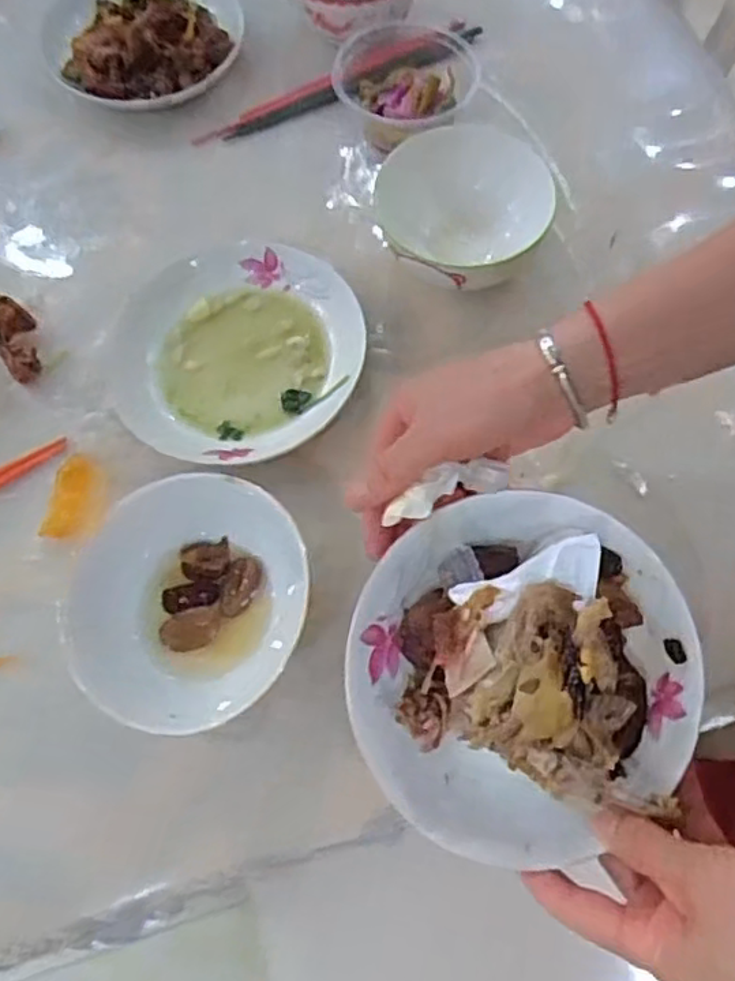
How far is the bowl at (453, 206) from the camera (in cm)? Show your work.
Opposite edges: (372, 203), (557, 203)
Physical size: about 13.3 cm
Size in the image = 557 - 372 = 185 px
Focal length: about 760 px
Depth = focal length * physical size / size in the image = 760 * 13.3 / 185 = 54.6 cm
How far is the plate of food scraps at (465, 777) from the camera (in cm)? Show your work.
Opposite edges: (522, 489), (522, 870)
Physical size: about 18.2 cm
Size in the image = 870 - 489 = 381 px
Depth = focal length * physical size / size in the image = 760 * 18.2 / 381 = 36.3 cm
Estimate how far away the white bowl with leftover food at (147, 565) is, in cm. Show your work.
Opposite edges: (184, 473), (184, 736)
Physical size: about 15.0 cm
Size in the image = 736 - 473 = 263 px
Depth = focal length * physical size / size in the image = 760 * 15.0 / 263 = 43.3 cm
